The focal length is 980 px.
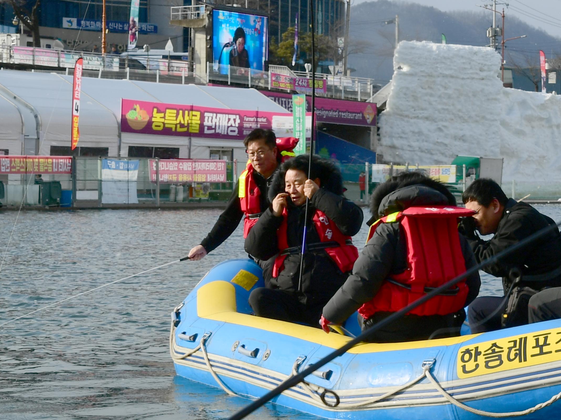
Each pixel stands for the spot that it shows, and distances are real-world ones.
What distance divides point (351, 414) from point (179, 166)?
25.3 meters

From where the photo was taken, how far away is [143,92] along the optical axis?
37771 mm

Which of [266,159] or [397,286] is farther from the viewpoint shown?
[266,159]

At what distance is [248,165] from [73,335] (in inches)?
100

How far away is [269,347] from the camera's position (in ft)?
20.9

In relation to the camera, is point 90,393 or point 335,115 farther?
point 335,115

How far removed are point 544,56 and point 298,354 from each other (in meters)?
55.1

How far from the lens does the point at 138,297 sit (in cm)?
1153

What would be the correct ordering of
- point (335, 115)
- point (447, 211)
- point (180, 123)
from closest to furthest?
1. point (447, 211)
2. point (180, 123)
3. point (335, 115)

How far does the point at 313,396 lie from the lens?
19.8ft

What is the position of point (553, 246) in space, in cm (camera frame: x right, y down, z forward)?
(168, 23, 603)

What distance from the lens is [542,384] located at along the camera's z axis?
5.08m

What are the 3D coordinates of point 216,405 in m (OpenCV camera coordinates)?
(-0.42, 1.28, 6.39)

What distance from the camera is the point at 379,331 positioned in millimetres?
5998

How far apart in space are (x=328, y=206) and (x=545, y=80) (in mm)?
65017

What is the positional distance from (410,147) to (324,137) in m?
4.81

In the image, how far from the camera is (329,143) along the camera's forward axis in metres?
45.3

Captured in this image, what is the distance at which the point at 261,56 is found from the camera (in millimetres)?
45625

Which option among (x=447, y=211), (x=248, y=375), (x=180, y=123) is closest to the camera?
(x=447, y=211)

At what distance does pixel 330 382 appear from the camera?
19.5ft

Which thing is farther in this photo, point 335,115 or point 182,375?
point 335,115

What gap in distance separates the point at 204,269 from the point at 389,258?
975cm

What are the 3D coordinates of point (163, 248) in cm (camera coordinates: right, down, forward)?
(-200, 66, 1684)
